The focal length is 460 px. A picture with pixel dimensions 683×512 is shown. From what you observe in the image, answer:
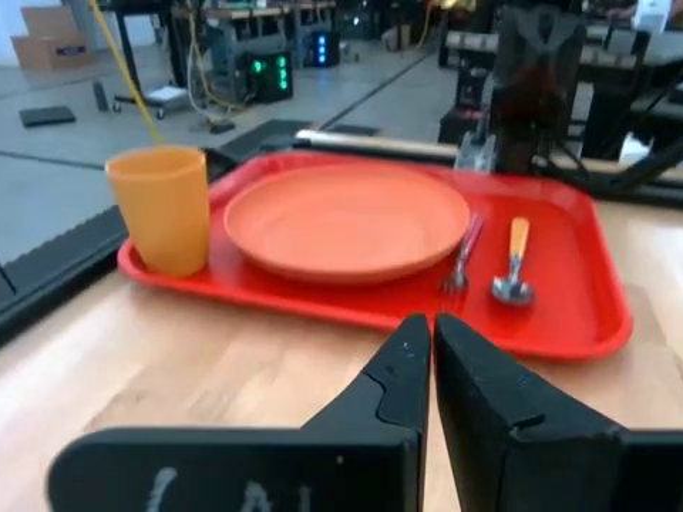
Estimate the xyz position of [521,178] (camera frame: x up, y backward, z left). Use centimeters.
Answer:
(10.4, -59.7, -24.1)

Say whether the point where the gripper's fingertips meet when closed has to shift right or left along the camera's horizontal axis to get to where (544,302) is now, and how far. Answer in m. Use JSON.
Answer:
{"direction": "right", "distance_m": 0.158}

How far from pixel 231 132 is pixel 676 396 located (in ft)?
13.252

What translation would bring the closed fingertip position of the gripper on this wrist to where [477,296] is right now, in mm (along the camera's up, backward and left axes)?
(-16, -293, -101)

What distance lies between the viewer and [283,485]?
0.119ft

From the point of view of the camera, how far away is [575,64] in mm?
396

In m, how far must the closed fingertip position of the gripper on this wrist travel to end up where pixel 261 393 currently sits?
0.234

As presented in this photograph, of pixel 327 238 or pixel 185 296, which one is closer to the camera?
pixel 185 296

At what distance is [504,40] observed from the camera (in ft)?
1.360

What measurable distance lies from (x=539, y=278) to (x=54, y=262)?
225.3 centimetres

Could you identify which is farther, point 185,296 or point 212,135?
point 212,135

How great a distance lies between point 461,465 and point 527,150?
59.2 centimetres

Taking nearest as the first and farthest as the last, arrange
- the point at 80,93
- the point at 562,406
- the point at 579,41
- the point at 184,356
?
1. the point at 562,406
2. the point at 184,356
3. the point at 579,41
4. the point at 80,93

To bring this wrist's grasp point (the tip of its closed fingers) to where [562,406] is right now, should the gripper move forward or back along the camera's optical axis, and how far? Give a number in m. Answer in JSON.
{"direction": "back", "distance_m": 0.047}

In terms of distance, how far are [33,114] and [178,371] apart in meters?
5.043

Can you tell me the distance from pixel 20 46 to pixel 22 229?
14.858 feet

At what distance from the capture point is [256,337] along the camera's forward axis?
1.208ft

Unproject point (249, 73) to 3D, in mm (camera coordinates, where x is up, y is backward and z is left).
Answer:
(1931, -4982, 956)

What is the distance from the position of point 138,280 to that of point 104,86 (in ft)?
18.696

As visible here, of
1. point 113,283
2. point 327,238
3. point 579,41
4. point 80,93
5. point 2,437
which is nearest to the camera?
point 2,437

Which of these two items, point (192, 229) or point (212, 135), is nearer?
point (192, 229)

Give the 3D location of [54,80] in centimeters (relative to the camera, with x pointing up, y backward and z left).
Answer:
(203.8, -564.8, 330.6)

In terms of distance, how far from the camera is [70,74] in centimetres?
576.2

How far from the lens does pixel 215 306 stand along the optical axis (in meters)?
0.405

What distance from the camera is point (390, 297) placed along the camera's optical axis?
0.401 m

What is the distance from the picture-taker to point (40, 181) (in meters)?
3.082

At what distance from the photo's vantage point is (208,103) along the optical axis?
480.4 cm
